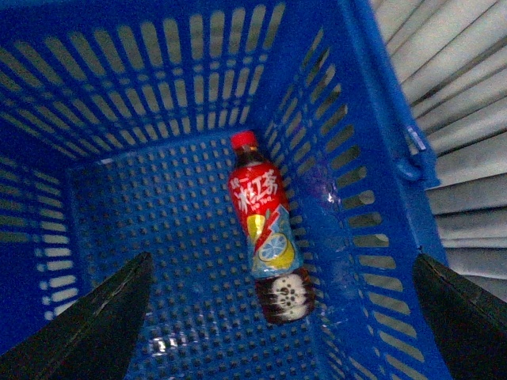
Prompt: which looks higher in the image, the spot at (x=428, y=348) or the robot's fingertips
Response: the robot's fingertips

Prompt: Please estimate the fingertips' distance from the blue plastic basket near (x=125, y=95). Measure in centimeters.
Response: 24.9 centimeters

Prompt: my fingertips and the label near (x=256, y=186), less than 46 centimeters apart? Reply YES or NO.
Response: YES

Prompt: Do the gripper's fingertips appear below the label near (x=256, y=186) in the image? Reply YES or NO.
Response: YES

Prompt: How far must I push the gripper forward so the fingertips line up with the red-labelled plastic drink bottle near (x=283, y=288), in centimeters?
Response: 16.6 centimeters

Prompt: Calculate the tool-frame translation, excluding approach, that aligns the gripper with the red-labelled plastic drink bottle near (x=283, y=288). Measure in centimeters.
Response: right 2.4 centimeters and down 18.8 centimeters

